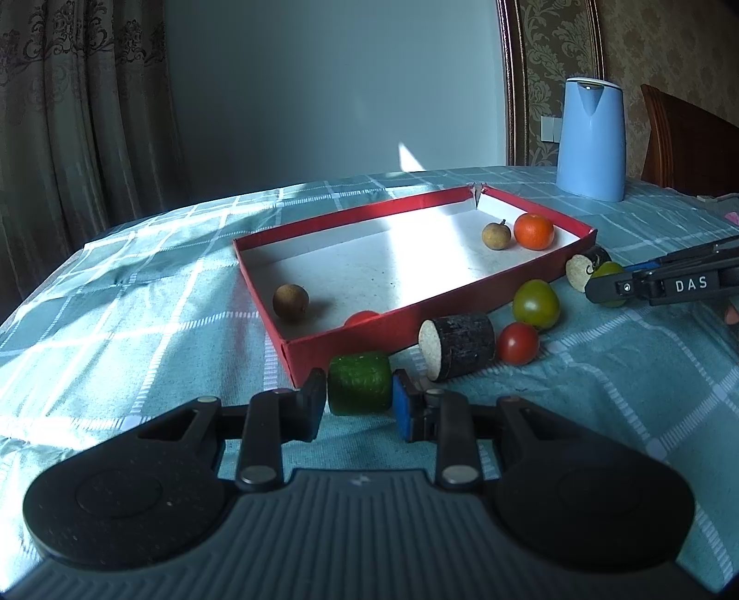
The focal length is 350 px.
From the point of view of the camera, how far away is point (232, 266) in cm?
34.5

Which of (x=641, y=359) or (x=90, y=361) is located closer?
(x=641, y=359)

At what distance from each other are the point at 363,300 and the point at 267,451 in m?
0.200

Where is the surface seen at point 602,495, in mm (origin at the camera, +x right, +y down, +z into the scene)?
(46, 38, 44)

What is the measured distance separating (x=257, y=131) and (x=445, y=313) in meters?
1.197

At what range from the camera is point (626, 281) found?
0.577 feet

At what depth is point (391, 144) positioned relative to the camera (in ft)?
3.753

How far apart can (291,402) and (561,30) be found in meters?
1.348

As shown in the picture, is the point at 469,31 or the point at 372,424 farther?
the point at 469,31

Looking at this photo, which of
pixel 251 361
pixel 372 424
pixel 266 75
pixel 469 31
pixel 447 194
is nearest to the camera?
pixel 372 424

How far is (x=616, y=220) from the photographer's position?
0.395 m

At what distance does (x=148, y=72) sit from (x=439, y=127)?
1.123m

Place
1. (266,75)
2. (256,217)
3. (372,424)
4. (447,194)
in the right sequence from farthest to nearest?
(266,75) → (256,217) → (447,194) → (372,424)

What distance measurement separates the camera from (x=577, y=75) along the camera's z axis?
838mm

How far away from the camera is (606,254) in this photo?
0.244 meters

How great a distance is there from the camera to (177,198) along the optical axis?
48.01 inches

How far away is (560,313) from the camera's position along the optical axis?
0.229m

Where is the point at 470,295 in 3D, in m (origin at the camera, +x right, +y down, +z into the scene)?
(0.072, 0.002, 0.216)

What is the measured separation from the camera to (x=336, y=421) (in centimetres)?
16.7

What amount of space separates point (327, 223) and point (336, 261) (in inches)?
2.08

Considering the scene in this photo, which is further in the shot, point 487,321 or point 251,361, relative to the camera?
point 251,361

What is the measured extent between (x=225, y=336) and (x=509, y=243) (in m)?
0.277

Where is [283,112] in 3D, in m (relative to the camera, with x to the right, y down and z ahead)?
(-0.277, -0.653, 1.108)
